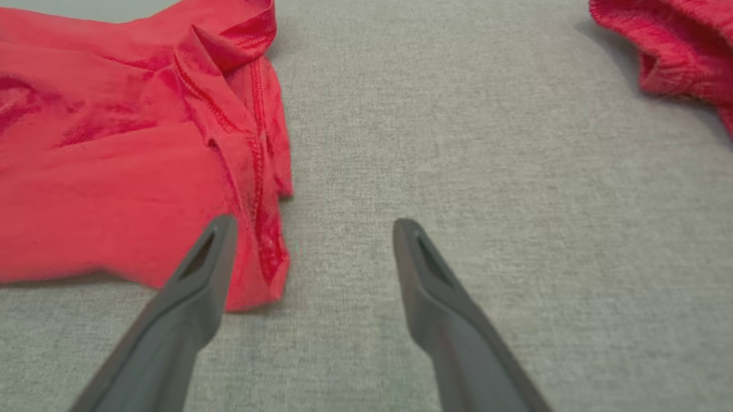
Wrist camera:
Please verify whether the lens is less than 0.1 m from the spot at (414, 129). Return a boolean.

false

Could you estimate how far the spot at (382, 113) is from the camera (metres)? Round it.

0.21 m

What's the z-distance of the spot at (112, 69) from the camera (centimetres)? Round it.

21 cm

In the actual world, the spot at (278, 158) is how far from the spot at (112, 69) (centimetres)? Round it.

13 cm

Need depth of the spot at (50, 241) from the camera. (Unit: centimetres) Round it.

15 cm

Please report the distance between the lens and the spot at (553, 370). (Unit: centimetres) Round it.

13 cm

